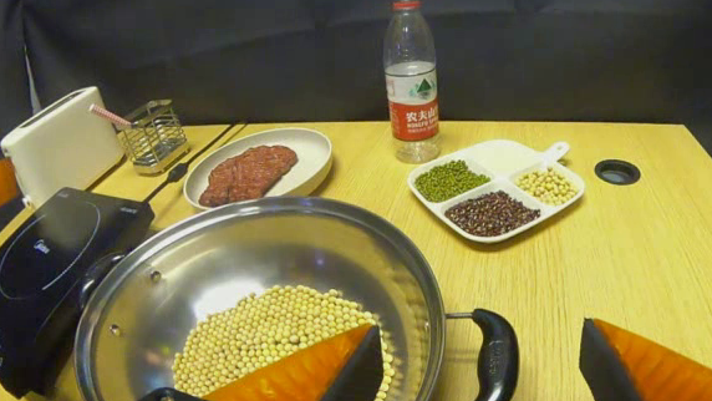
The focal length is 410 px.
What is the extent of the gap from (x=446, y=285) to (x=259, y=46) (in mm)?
545

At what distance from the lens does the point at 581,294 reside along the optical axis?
273mm

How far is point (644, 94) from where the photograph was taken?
44.5 centimetres

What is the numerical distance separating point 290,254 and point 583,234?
0.266m

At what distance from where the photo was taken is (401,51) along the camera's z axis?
427mm

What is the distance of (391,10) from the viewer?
52.7cm

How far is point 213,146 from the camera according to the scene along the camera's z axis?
2.195 ft

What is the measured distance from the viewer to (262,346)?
28.5cm

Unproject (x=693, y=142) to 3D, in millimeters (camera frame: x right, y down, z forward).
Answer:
(454, -84, 396)

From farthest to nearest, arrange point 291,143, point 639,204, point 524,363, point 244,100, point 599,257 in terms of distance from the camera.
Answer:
point 244,100 > point 291,143 > point 639,204 > point 599,257 > point 524,363

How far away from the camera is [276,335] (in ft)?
0.957

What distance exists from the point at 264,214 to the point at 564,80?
45.0 centimetres

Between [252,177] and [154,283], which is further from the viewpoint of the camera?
[252,177]

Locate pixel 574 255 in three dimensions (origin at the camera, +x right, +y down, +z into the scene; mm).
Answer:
(187, 59, 308)

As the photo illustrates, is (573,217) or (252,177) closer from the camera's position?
(573,217)

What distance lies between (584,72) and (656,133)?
0.149 metres

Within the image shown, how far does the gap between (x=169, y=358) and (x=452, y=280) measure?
255 millimetres

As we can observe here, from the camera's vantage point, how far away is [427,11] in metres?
0.508

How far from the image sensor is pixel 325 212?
328mm

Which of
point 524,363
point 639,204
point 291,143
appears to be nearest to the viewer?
point 524,363

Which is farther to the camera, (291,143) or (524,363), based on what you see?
(291,143)

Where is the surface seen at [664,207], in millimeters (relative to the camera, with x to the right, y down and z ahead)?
(310, 15, 320)

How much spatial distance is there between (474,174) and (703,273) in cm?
27.5
